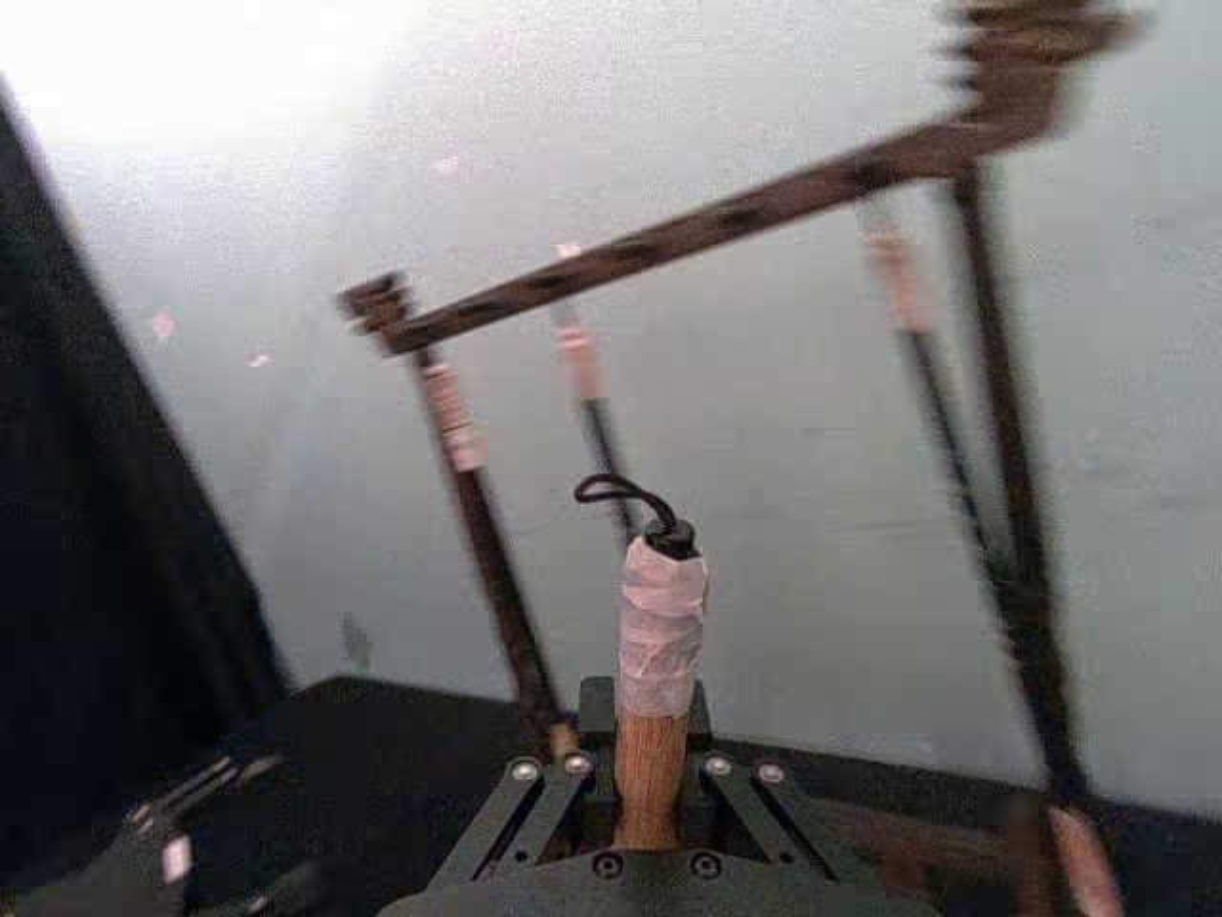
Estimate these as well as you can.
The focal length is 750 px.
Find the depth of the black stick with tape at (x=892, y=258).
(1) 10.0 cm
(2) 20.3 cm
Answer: 2
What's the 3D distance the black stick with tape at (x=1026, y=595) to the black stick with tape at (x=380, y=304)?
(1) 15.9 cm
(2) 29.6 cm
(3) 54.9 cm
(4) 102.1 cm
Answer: 2
